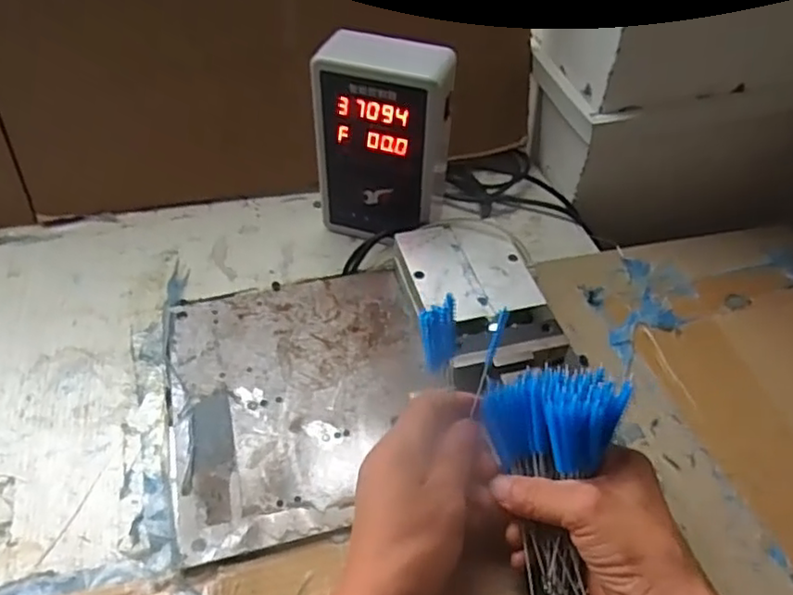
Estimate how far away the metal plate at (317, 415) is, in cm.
49.5
